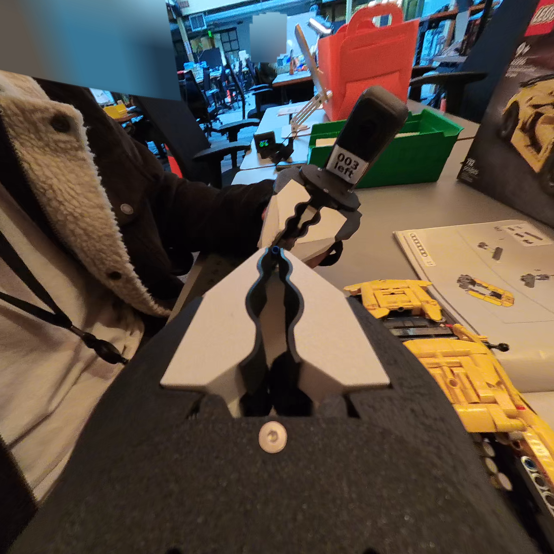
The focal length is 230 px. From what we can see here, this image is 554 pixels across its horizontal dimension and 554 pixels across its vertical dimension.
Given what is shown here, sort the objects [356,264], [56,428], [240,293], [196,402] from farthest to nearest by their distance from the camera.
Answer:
[356,264]
[56,428]
[240,293]
[196,402]

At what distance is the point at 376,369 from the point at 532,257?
15.68 inches

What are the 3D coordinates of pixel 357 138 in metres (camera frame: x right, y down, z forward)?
(0.076, -0.131, 0.219)

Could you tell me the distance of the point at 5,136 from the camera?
0.630 ft

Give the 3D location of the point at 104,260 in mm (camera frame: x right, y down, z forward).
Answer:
(-195, -19, 262)

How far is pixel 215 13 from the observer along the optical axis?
4589 millimetres

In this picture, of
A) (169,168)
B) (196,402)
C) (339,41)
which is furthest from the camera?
(169,168)

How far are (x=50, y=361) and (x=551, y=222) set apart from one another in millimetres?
669

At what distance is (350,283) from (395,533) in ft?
1.00

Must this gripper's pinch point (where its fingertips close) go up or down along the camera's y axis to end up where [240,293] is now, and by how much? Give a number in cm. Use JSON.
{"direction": "down", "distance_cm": 2.2}

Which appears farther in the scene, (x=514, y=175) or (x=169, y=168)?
(x=169, y=168)

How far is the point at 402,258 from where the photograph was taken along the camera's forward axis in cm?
35.0

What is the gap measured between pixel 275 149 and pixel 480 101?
0.85m

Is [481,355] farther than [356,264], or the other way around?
[356,264]

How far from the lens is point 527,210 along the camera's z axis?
0.38m

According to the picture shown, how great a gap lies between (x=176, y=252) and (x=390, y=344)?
1.508ft

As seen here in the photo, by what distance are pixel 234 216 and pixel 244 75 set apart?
561.8cm

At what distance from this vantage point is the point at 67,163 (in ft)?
0.73

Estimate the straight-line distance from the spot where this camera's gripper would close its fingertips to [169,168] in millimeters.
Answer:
3787

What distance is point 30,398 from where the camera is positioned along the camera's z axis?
8.46 inches

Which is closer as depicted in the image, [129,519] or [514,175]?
[129,519]

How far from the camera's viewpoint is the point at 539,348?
20.6cm

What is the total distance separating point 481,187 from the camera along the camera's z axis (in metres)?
0.45

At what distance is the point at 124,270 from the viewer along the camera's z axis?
28.0cm

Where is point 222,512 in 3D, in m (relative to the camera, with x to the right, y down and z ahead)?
(-0.009, 0.040, 0.040)

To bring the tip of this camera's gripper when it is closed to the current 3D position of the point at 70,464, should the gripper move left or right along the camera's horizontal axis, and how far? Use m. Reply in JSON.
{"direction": "left", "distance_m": 0.043}

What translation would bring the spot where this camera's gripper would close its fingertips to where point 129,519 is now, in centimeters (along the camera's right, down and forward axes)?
(-2.4, 5.6, -11.3)
